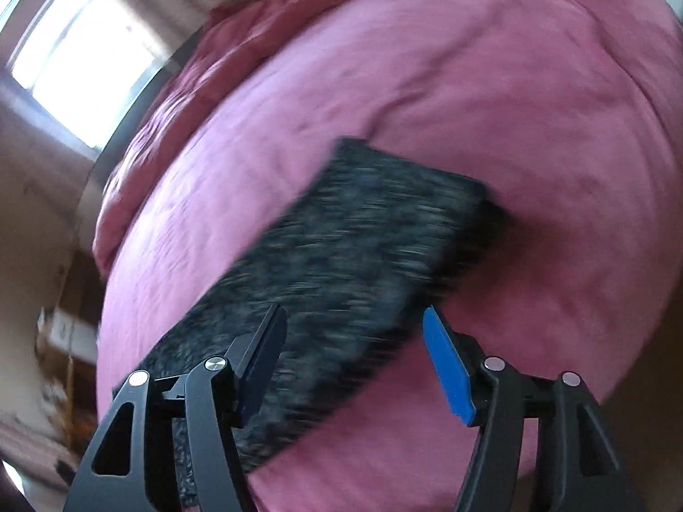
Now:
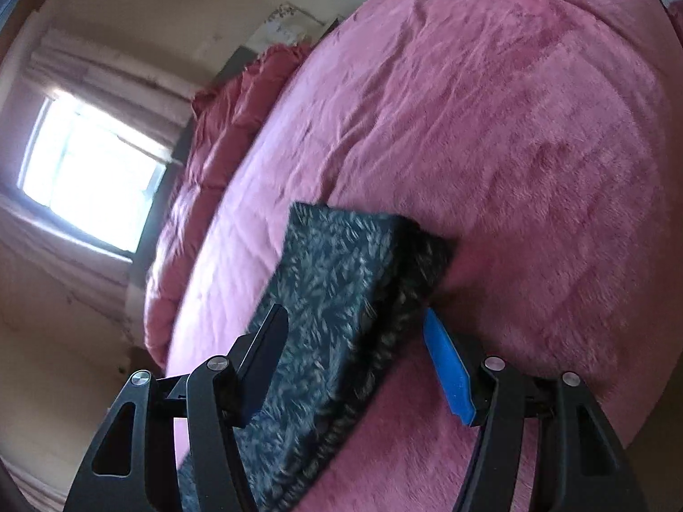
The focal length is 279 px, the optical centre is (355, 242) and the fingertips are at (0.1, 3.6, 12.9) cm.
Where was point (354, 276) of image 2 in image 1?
[420, 220]
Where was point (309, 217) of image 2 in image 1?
[361, 154]
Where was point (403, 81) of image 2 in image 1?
[474, 71]
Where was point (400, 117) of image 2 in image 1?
[465, 100]
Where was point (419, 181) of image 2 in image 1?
[480, 160]
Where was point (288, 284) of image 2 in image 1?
[324, 214]
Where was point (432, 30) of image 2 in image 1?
[508, 39]
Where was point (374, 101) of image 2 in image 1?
[437, 75]
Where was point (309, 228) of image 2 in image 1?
[359, 164]
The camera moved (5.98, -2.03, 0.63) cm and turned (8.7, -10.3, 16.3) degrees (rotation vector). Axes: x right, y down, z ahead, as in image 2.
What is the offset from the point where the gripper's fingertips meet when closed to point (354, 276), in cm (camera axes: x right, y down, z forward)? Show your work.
Match in image 1: (420, 220)
Lens distortion: small
Without the rotation = (420, 220) rotated by (-8.7, 10.3, -16.3) degrees = (471, 236)
Disparity in x = 471 - 354 = 117 px
Pixels from centre = 471 - 355 = 116 px
Depth = (focal length × move right - pixels from centre × move ahead) / disparity = (279 × 5.98 - 116 × 0.63) / 117 = (1668.42 - 73.08) / 117 = 1595.34 / 117 = 13.6 cm
Right of the camera = (x - centre x) × depth / focal length = (354 - 355) × 13.6 / 279 = 0.0 cm
Down from the camera = (y - centre y) × depth / focal length = (276 - 242) × 13.6 / 279 = 1.7 cm
Offset = (right, down, depth) - fingertips = (0.0, 1.7, 13.6) - (0.1, 3.6, 12.9) = (-0.1, -1.9, 0.7) cm
Between the fingers? maybe
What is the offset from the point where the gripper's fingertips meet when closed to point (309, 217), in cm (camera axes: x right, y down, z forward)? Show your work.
Match in image 1: (361, 154)
Lens distortion: small
Without the rotation = (361, 154) rotated by (-8.7, 10.3, -16.3) degrees = (391, 192)
Disparity in x = 391 - 309 = 82 px
Pixels from centre = 391 - 355 = 36 px
Depth = (focal length × move right - pixels from centre × move ahead) / disparity = (279 × 5.98 - 36 × 0.63) / 82 = (1668.42 - 22.68) / 82 = 1645.74 / 82 = 20.1 cm
Right of the camera = (x - centre x) × depth / focal length = (309 - 355) × 20.1 / 279 = -3.3 cm
Down from the camera = (y - centre y) × depth / focal length = (217 - 242) × 20.1 / 279 = -1.8 cm
Offset = (right, down, depth) - fingertips = (-3.3, -1.8, 20.1) - (0.1, 3.6, 12.9) = (-3.4, -5.4, 7.2) cm
Between the fingers? no
